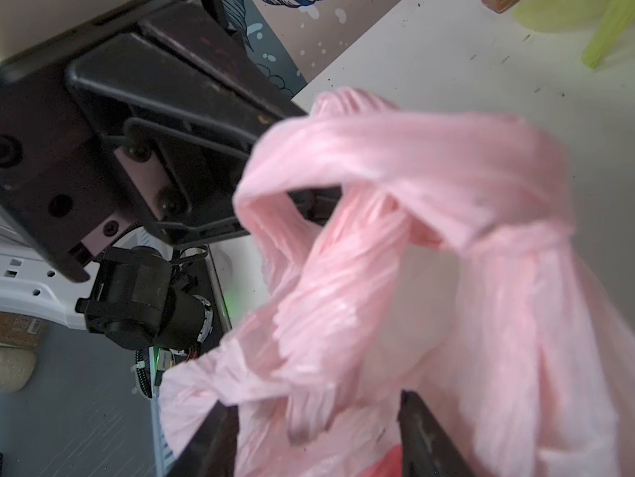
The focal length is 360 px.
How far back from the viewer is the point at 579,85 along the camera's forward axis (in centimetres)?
36.3

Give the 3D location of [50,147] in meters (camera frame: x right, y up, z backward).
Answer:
(-0.072, 0.023, -0.094)

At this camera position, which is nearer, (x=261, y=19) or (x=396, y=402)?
(x=396, y=402)

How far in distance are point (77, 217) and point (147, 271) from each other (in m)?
0.295

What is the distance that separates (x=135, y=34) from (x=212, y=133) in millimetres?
36

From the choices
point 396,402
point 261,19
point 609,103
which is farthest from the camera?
point 261,19

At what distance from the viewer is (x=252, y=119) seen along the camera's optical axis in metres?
0.091

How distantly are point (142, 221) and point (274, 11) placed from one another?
552 millimetres

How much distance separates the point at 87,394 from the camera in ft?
1.735

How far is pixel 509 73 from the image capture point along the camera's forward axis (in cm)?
40.9

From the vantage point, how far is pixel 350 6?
0.606 meters

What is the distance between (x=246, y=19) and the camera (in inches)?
21.78

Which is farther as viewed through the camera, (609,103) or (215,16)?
(609,103)

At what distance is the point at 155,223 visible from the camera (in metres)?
0.125

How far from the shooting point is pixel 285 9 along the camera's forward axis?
0.567m

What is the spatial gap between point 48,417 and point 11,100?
630 mm

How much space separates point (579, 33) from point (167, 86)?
0.480m

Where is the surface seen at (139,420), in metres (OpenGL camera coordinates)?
(-0.222, -0.209, -0.462)

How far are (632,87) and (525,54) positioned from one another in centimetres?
11.5

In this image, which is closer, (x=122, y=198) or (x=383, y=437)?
(x=383, y=437)

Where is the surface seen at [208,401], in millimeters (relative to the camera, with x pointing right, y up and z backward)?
(-32, -44, -108)

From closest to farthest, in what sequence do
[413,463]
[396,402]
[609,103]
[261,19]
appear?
[413,463] → [396,402] → [609,103] → [261,19]

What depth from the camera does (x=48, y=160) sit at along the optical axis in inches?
3.73
